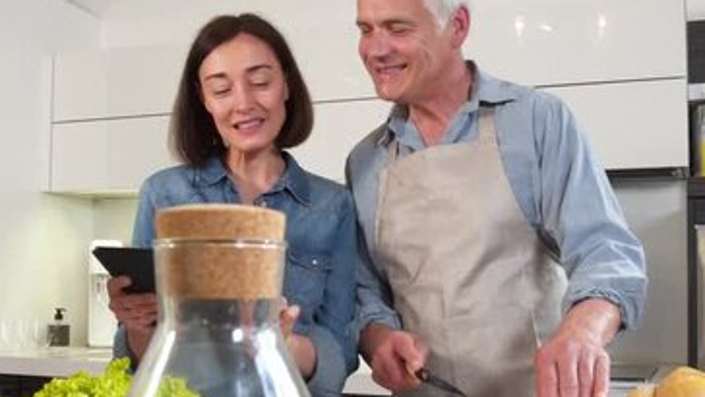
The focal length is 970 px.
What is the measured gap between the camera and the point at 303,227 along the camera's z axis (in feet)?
5.43

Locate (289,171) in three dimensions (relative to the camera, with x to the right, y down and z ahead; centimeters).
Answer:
(-11, -5, 168)

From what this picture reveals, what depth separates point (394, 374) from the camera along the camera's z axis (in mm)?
1546

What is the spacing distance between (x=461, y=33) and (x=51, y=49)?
7.29 feet

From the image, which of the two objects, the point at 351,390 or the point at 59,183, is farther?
the point at 59,183

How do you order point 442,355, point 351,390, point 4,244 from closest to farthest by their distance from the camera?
point 442,355, point 351,390, point 4,244

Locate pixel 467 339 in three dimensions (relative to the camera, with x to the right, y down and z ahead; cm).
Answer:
(21, 26, 174)

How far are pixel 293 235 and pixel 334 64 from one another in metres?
1.55

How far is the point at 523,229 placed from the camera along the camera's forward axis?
5.70 feet

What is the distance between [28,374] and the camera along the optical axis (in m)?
3.07

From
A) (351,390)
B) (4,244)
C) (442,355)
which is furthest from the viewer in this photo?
(4,244)

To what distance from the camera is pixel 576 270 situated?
5.00 ft

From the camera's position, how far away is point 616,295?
1398 millimetres

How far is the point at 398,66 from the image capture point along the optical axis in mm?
1700

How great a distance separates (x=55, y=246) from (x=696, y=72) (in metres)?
2.34

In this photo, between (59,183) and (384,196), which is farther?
(59,183)

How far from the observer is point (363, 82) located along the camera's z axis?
3080mm

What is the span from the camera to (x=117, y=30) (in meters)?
3.92

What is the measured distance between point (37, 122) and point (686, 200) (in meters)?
2.24

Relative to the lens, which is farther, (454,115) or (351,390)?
(351,390)

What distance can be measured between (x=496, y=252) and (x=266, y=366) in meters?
1.23

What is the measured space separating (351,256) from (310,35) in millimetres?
1583

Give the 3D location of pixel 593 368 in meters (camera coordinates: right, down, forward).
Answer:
(0.29, 0.21, 1.16)
